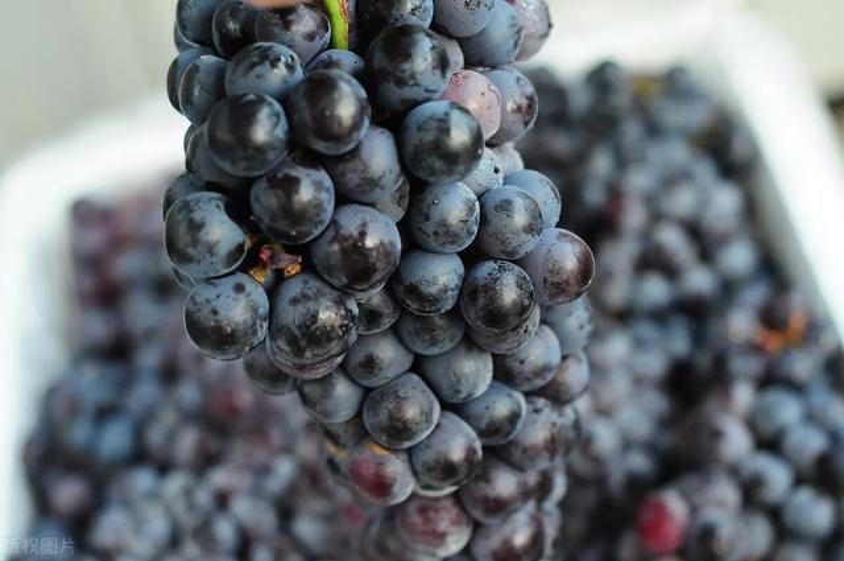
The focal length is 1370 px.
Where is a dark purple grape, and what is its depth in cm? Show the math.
Position in the image: (310, 322)
Opposite edges: (273, 358), (340, 292)
Apparent span = √((340 - 273)² + (358 - 292)²) = 94 px
Real span ≈ 1.9 cm
Distance from the camera = focal length × real span / apparent span = 1370 × 1.9 / 94 = 27.7 cm
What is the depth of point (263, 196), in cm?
26.8
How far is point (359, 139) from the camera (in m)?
0.269
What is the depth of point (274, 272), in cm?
28.2
